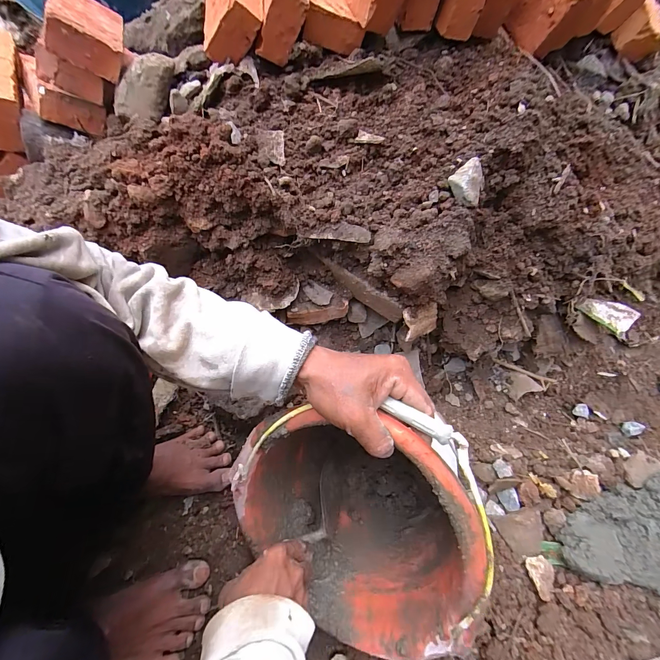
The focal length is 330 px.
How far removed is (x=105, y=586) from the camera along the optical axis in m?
0.44

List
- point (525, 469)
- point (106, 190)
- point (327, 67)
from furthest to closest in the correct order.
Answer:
1. point (525, 469)
2. point (327, 67)
3. point (106, 190)

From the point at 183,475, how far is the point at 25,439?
0.35 metres

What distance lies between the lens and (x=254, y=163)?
0.37 metres

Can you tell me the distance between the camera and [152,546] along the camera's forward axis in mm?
473

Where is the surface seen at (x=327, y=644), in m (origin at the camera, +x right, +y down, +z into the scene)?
(-0.003, 0.411, 0.427)

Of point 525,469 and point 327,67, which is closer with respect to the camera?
point 327,67

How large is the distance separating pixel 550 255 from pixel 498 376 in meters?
0.22

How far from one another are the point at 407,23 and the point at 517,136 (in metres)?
0.21

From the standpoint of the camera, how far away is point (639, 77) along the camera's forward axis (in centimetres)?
48.2

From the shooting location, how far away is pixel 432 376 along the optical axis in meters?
0.58

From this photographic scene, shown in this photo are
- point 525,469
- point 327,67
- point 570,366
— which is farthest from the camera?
point 570,366

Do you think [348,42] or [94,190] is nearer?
[94,190]

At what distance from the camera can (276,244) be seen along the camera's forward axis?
416 mm

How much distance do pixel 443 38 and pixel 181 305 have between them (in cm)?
47.1

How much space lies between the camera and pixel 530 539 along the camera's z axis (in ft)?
1.53

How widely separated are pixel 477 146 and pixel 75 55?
1.648 feet

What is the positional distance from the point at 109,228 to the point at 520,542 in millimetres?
683

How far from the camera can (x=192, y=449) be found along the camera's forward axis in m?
0.53

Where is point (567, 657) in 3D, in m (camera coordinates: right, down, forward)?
(0.279, 0.385, 0.383)

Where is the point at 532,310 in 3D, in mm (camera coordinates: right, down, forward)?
(284, -27, 457)

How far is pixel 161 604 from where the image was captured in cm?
41.9
